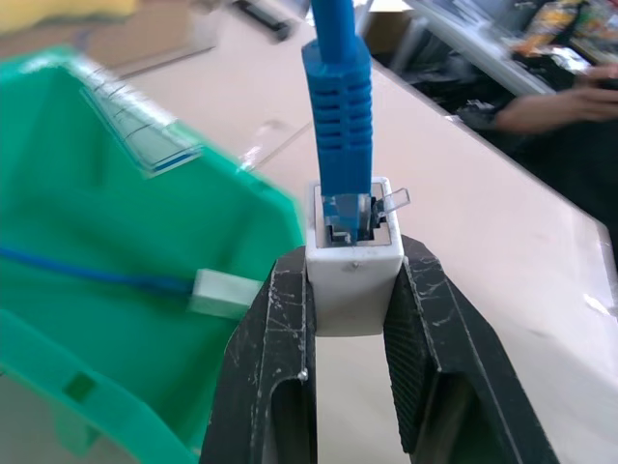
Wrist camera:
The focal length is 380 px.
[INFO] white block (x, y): [216, 294]
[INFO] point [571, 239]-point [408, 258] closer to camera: point [408, 258]
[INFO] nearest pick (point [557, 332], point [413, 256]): point [413, 256]
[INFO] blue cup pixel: no blue cup visible
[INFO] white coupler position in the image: [351, 266]
